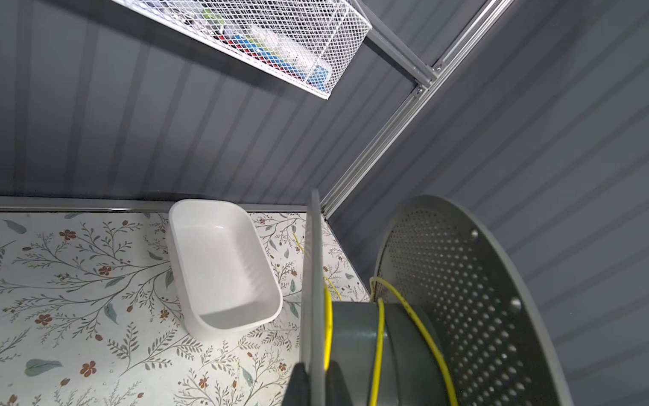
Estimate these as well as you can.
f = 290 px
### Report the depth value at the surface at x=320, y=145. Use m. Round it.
0.73

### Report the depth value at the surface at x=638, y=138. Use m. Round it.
0.51

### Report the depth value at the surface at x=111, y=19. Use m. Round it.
0.35

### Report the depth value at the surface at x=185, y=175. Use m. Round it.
0.58

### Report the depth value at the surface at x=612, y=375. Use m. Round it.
0.52

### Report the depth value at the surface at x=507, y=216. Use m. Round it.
0.63

